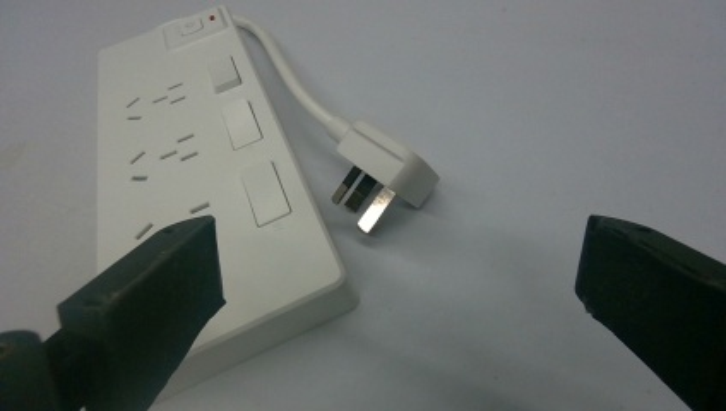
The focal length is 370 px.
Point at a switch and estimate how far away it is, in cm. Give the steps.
Pixel: (240, 122)
Endpoints: (226, 128), (253, 118)
Apparent size = √((253 - 226)² + (128 - 118)²) = 29 px
Actual size ≈ 1.3 cm
Depth = focal length · actual size / apparent size = 370 · 1.3 / 29 = 16.6 cm
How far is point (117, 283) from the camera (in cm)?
6.2
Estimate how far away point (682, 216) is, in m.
0.14
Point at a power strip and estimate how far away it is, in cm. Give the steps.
Pixel: (197, 160)
Endpoints: (98, 239), (292, 153)
Apparent size = √((292 - 98)² + (239 - 153)²) = 212 px
Actual size ≈ 8.6 cm
Depth = focal length · actual size / apparent size = 370 · 8.6 / 212 = 15.0 cm
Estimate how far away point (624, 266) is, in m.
0.07
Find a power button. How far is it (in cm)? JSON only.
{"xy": [190, 26], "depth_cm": 22.6}
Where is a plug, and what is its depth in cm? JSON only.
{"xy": [389, 166], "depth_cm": 13.7}
